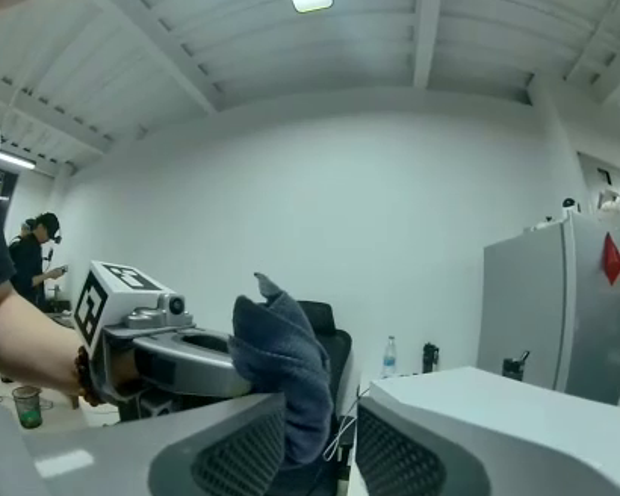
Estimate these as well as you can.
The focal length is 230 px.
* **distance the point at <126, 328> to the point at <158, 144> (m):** 2.6
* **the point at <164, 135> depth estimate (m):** 2.1
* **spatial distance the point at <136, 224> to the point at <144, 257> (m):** 0.4
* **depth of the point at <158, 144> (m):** 2.0
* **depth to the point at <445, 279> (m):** 1.1
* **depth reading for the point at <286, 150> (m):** 1.6
